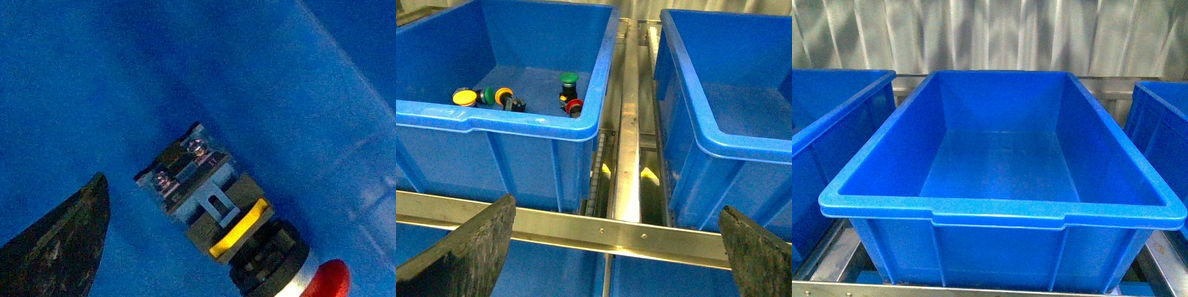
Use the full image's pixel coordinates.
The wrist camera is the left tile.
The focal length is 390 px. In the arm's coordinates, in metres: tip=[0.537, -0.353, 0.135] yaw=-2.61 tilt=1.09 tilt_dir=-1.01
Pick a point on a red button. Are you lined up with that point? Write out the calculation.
Red button: at (245, 243)
Where the gripper would land if lowered straight down: (262, 241)
Error right in the image ~ -0.007 m
Error up in the image ~ -0.002 m
Image right, in the arm's axes = (cos(yaw), sin(yaw)) = (cos(-2.61), sin(-2.61)) = (-0.862, -0.507)
Image up, in the arm's axes = (-sin(yaw), cos(yaw)) = (0.507, -0.862)
Move = error right * image right + error up * image up = -0.007 * (-0.862, -0.507) + (-0.002) * (0.507, -0.862) = (0.005, 0.005) m
Target = tip + move = (0.537, -0.353) + (0.005, 0.005) = (0.542, -0.348) m
Length of the move = sqrt(0.005**2 + 0.005**2) = 0.007 m
Lined up (within 0.02 m)? 0.007 < 0.02, so yes
